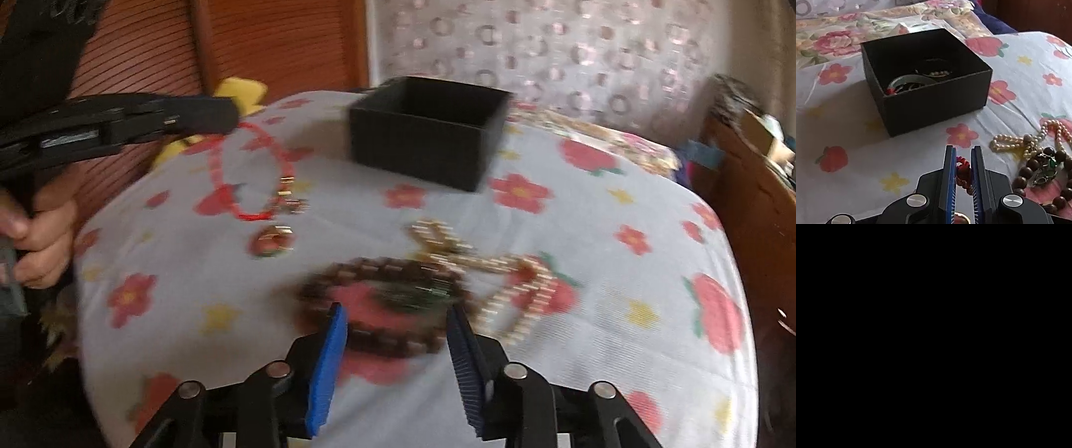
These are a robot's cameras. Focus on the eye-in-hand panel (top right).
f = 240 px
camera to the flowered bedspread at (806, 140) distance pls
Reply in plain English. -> Judging by eye, the flowered bedspread at (806, 140) is 0.258 m from the camera.
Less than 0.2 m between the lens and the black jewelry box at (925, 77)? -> no
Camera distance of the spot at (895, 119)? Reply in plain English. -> In camera coordinates, the spot at (895, 119) has a depth of 0.251 m.
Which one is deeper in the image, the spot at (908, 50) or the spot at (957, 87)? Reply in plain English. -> Of the spot at (957, 87) and the spot at (908, 50), the more remote from the camera is the spot at (908, 50).
